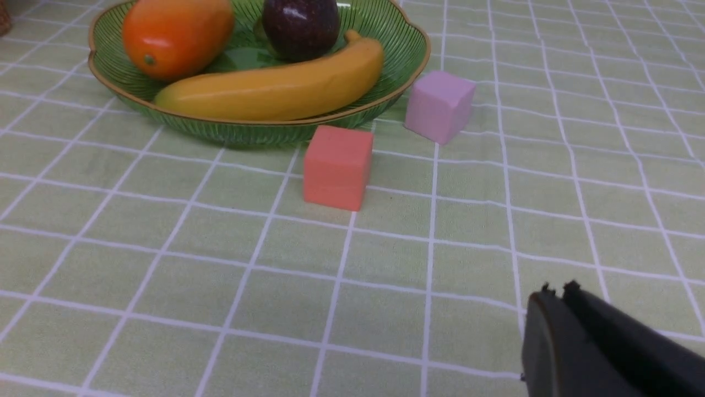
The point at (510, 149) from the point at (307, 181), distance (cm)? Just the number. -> 15.7
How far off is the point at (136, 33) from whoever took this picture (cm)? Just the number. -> 33.5
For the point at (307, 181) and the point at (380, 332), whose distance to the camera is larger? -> point at (307, 181)
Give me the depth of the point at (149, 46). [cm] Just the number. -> 33.5
